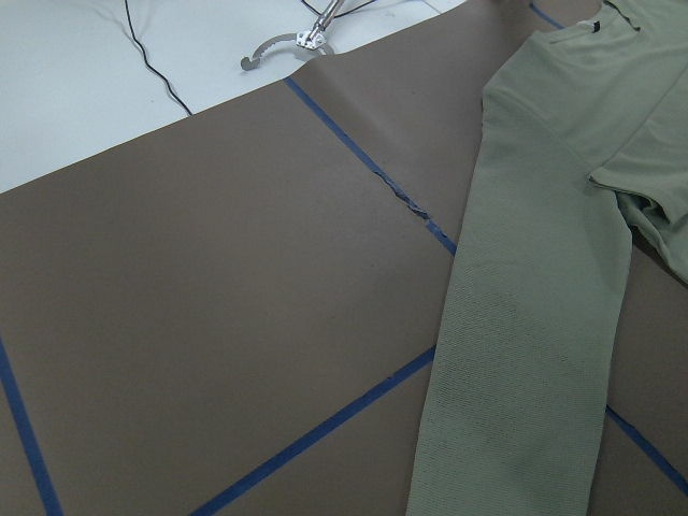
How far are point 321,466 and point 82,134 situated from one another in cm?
60.5

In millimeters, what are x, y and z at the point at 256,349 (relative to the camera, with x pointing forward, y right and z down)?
(449, -79, 80)

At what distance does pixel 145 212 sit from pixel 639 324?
50.4cm

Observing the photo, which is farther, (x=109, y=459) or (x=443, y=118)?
(x=443, y=118)

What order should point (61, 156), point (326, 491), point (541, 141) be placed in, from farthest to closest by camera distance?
point (61, 156) > point (541, 141) > point (326, 491)

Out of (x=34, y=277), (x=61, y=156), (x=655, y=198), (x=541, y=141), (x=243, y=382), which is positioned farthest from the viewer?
(x=61, y=156)

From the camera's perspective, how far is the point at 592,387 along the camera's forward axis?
1.435 ft

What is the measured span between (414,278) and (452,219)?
0.087 meters

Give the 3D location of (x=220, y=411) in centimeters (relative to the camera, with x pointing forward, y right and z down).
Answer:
(41.9, -10.4, 12.6)

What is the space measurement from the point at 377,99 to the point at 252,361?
37.3 cm

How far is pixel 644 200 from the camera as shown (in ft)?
1.771

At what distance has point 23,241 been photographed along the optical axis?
1.656 ft

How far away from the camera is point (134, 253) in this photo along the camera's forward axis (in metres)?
0.501

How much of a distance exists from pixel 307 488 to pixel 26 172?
0.587 m

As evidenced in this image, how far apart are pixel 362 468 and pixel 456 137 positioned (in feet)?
1.294

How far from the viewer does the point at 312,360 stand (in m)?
0.446

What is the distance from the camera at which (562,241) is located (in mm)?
521

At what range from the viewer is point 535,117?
62.1 centimetres

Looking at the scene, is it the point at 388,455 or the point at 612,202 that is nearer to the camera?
the point at 388,455

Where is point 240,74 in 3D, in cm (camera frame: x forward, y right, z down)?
(81.7, -17.0, -30.4)

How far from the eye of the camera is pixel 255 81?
2.658ft

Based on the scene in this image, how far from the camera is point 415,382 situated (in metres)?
0.438

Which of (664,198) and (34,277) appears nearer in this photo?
(34,277)
